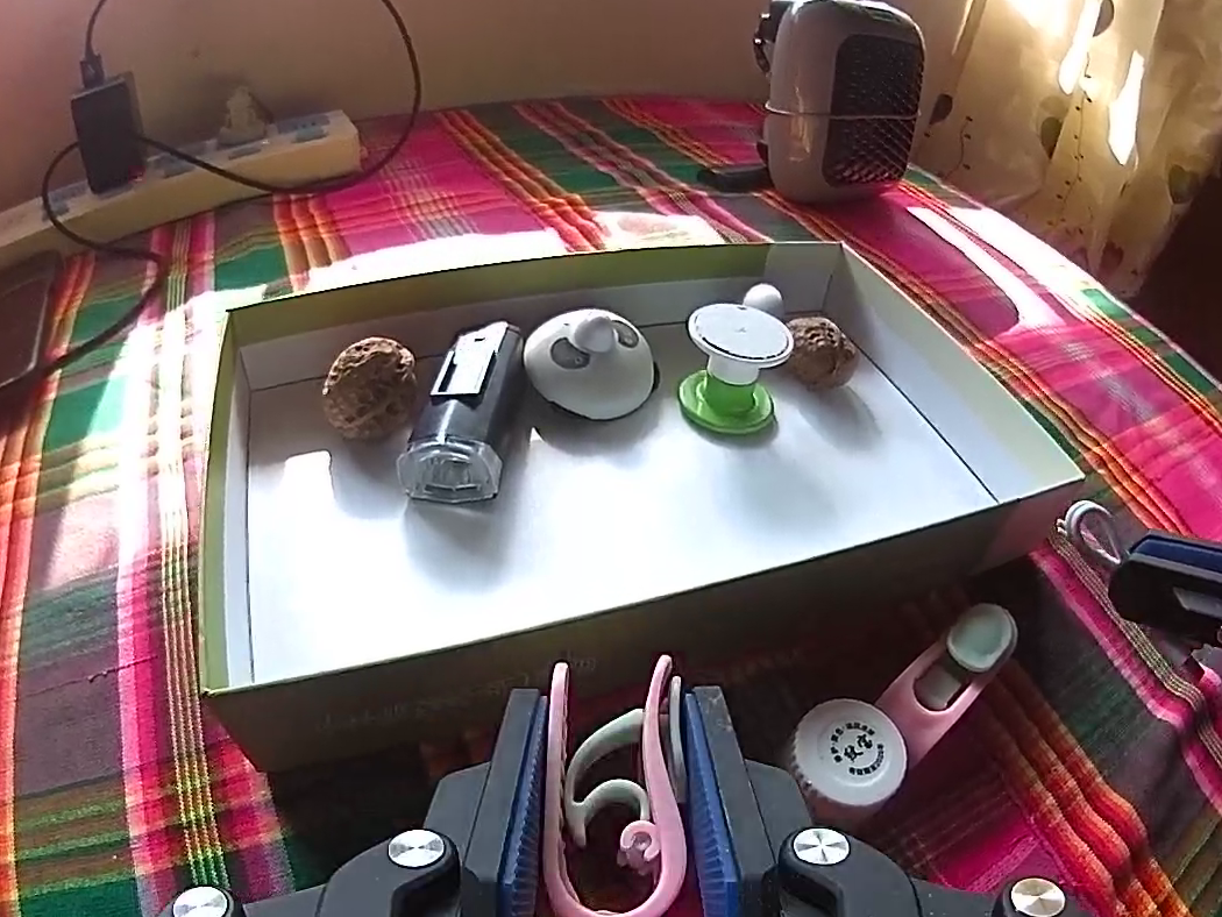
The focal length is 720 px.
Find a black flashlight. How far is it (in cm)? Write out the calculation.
Pixel: (462, 419)
Opposite edges: (427, 403), (509, 423)
Apparent size = √((509 - 427)² + (423 - 403)²) = 84 px
Real size ≈ 2.4 cm
Depth = focal length · real size / apparent size = 720 · 2.4 / 84 = 20.6 cm
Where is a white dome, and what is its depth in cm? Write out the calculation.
Pixel: (592, 367)
Opposite edges: (572, 310), (609, 422)
Apparent size = √((609 - 572)² + (422 - 310)²) = 118 px
Real size ≈ 3.9 cm
Depth = focal length · real size / apparent size = 720 · 3.9 / 118 = 23.8 cm
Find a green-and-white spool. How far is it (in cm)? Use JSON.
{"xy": [732, 372], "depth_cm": 22.5}
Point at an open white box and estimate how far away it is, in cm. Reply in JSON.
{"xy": [220, 495], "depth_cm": 16.4}
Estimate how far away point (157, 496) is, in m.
0.196
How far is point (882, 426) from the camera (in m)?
0.247
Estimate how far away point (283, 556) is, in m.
0.183
